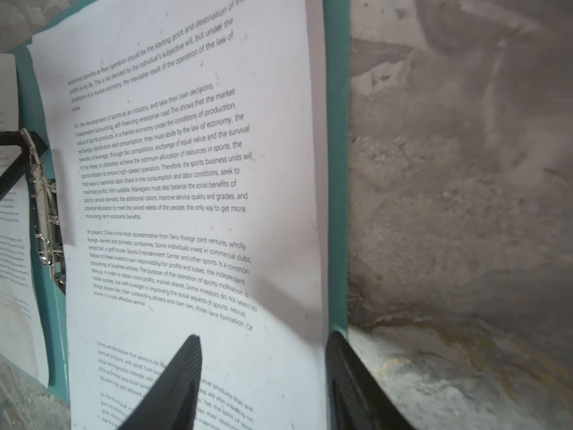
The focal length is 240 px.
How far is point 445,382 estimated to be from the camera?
0.328 ft

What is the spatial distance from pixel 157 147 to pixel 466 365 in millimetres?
166

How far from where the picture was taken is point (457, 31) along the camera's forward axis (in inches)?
3.37

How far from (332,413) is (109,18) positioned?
220 millimetres

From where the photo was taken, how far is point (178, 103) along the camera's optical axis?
0.119 m

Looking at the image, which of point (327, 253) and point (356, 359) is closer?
point (356, 359)

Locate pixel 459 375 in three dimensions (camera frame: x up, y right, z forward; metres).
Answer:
(-0.055, 0.063, 0.098)

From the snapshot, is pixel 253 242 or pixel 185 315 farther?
pixel 185 315

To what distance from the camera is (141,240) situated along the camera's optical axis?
0.467ft

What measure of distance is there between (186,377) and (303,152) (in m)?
0.087

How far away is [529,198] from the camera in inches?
3.37

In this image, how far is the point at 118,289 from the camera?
0.156m

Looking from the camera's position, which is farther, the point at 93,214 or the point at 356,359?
the point at 93,214

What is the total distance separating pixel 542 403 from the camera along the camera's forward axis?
9.1 centimetres

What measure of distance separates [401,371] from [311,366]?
1.44 inches

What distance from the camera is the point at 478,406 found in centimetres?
9.7

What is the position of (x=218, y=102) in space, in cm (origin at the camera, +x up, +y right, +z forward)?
(5.0, -3.3, 11.1)

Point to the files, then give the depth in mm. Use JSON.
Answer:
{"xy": [173, 167], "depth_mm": 126}
